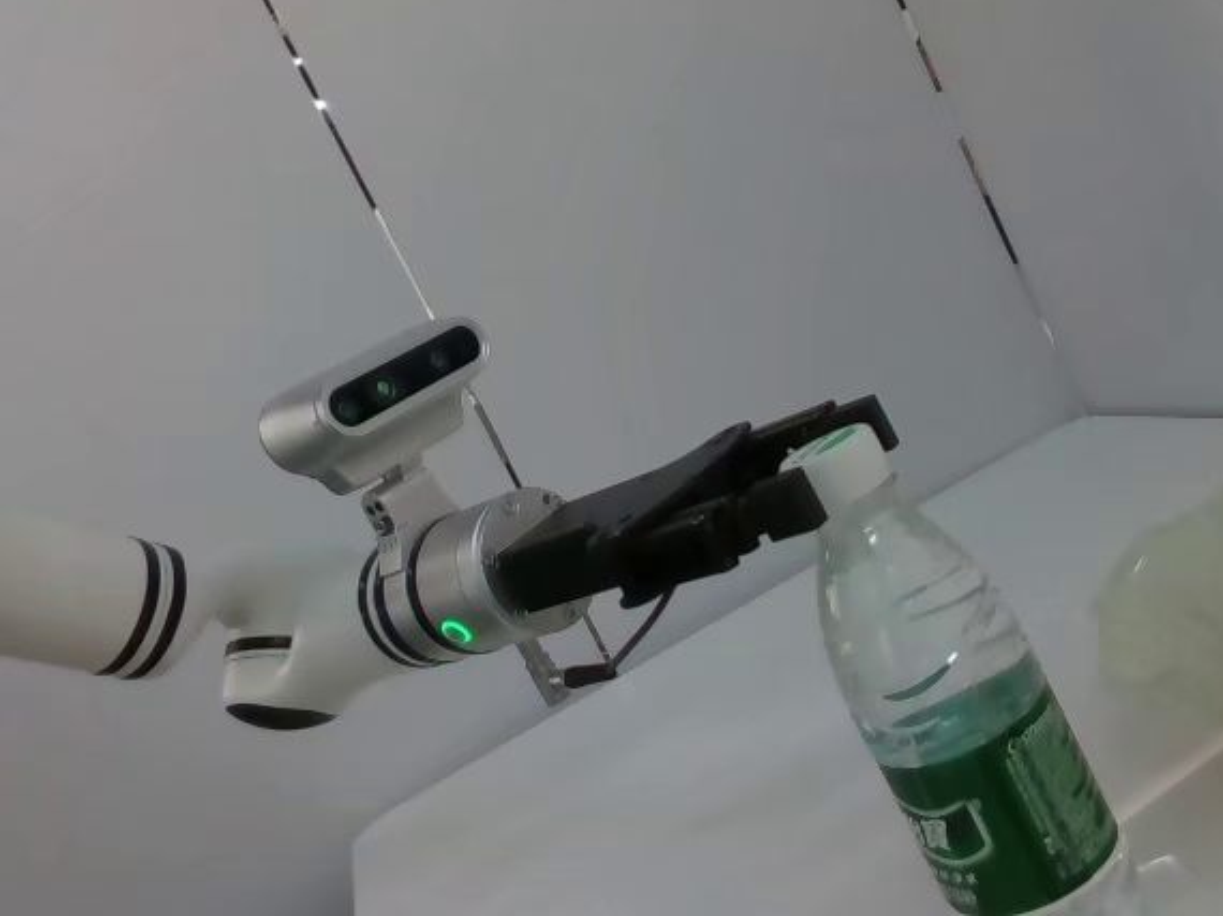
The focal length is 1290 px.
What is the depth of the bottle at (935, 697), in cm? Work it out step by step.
Real size: about 5.8 cm
Edges: (861, 735), (1030, 651)
Size in the image = sqrt((1030 - 861)^2 + (735 - 651)^2) = 189 px
Depth = focal length * real size / size in the image = 1290 * 5.8 / 189 = 39.6 cm
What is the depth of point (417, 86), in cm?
86.0
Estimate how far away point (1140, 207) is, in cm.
81.9
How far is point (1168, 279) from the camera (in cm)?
83.0
